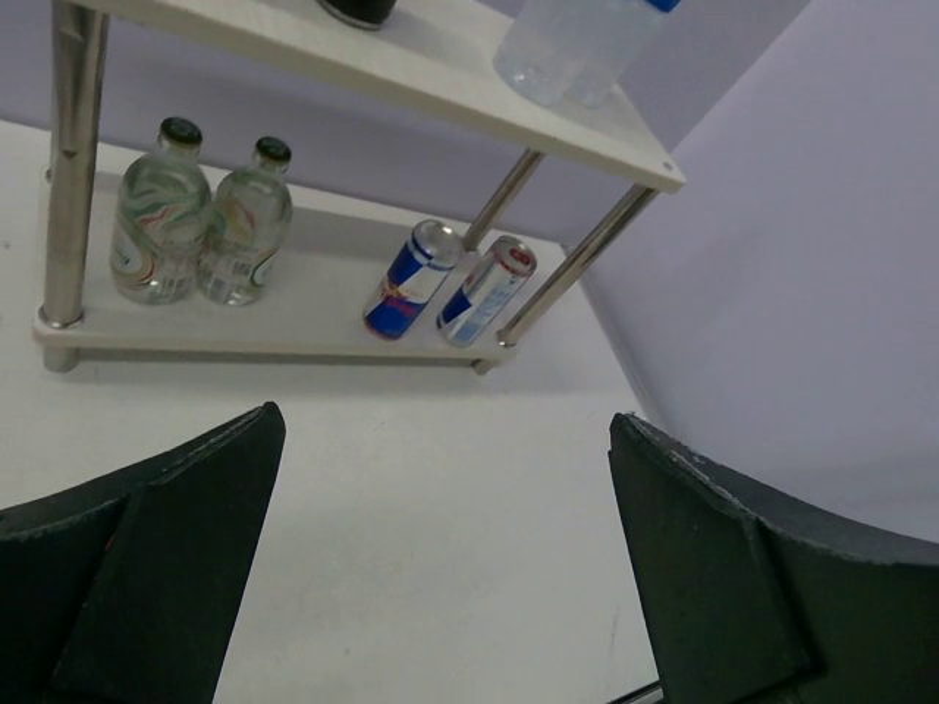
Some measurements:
Input: Robot hand: nearer to the shelf post at pixel <79, 30> or to the blue can at pixel <432, 250>?
Output: shelf post
